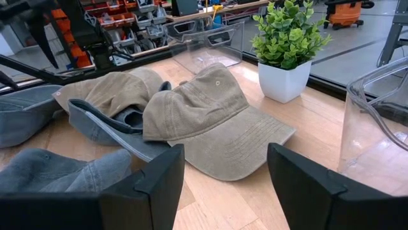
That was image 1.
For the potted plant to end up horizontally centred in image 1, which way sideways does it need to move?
left
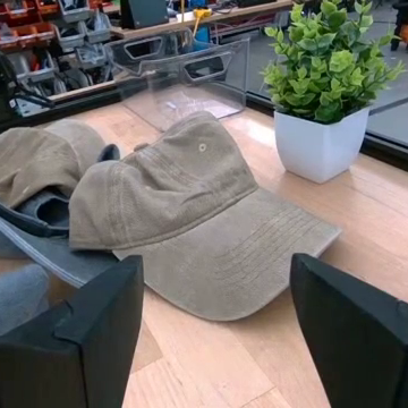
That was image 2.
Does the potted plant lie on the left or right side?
right
